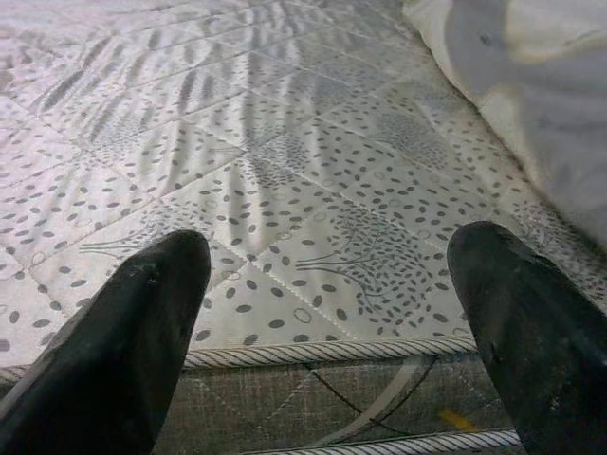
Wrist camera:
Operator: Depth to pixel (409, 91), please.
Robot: 486 mm or so.
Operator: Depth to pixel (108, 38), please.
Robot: 578 mm or so.
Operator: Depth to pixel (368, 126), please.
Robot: 408 mm or so.
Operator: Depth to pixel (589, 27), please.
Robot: 325 mm or so.
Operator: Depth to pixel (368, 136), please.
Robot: 391 mm or so.
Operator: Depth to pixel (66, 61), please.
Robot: 509 mm or so.
